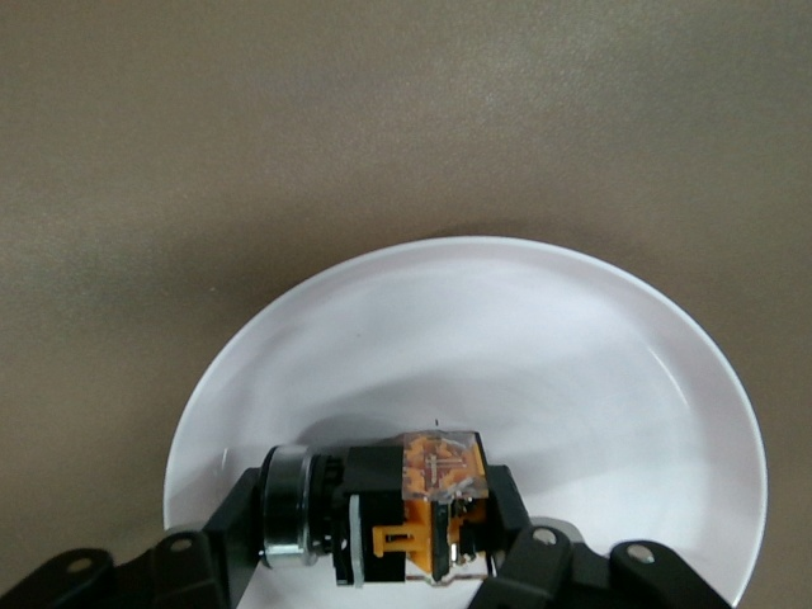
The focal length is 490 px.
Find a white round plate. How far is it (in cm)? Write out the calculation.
Pixel: (525, 343)
Opposite edges: (210, 364), (760, 439)
Span in pixels = √((760 − 210)² + (439 − 364)²) = 555 px
Physical span ≈ 16.9 cm
Distance from the camera = focal length × physical span ÷ span in pixels = 490 × 16.9 ÷ 555 = 14.9 cm
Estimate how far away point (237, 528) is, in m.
0.126
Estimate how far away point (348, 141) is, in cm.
14.4
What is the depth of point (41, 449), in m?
0.168
